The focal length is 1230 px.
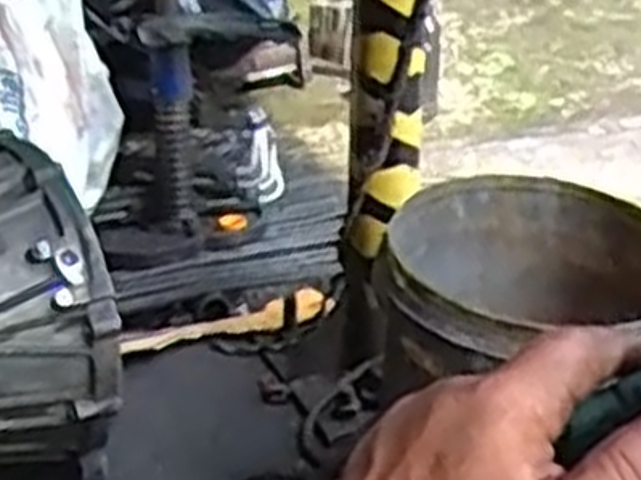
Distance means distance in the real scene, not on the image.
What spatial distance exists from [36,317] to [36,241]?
7.7 centimetres

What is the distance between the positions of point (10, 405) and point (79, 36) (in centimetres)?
67.2

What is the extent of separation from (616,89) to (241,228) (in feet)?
3.39

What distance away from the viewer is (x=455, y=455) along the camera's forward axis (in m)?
0.38

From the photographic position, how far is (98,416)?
4.347 feet

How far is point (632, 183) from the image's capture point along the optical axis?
2.37 metres

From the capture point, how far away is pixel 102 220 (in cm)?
186.8

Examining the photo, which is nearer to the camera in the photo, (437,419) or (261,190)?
(437,419)

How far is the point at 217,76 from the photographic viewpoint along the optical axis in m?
2.00

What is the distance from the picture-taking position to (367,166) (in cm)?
144.1

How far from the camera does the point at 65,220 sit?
49.44 inches

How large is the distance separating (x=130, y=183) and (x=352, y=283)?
522 mm

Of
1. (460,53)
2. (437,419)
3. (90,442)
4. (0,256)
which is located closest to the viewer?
(437,419)

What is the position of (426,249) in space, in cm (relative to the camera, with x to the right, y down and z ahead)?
(11.1, 1.0, 129.5)

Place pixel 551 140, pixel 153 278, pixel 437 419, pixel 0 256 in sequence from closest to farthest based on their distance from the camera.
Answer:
pixel 437 419, pixel 0 256, pixel 153 278, pixel 551 140

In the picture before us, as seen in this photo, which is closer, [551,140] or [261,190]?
[261,190]

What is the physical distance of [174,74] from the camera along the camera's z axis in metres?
1.77

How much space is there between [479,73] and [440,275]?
1.40 meters

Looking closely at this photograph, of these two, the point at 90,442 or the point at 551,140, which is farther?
the point at 551,140

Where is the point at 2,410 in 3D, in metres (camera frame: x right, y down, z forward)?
(-0.326, 0.174, 1.276)

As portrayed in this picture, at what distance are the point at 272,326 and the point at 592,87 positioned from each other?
1.14 m

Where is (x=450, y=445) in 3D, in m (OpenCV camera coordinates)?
(0.040, 0.063, 0.387)

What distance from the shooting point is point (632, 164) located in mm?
2386
